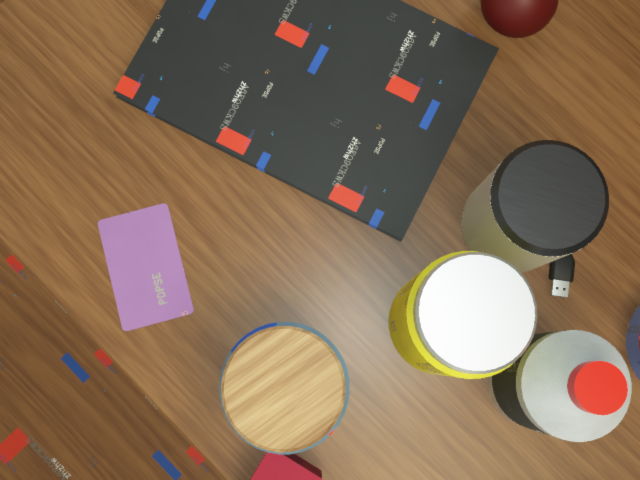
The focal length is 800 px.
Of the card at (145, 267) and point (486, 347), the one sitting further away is the card at (145, 267).
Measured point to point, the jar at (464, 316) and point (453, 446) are 17cm apart.
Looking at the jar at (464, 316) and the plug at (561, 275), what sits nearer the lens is the jar.
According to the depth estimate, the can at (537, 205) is 49cm from the camera.
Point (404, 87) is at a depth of 61cm.
